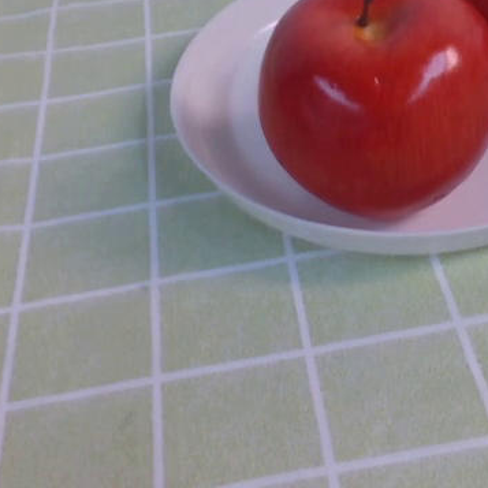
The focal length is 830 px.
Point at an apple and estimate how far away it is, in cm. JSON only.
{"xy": [379, 95], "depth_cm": 24.4}
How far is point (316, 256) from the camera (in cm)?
28.9
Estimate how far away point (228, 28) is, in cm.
37.7
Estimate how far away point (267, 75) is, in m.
0.270
